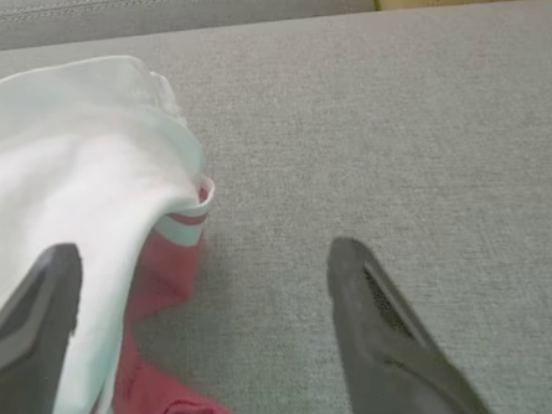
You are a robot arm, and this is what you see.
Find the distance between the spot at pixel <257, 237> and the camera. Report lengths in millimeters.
About 242 mm.
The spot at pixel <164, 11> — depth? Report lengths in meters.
About 0.566 m.
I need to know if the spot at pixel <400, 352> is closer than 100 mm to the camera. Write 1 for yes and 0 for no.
1
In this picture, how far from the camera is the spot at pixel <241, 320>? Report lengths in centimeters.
About 21.3 cm.
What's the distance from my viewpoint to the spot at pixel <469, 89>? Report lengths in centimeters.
About 32.1 cm.
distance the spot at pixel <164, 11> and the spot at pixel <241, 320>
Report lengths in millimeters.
About 427 mm.
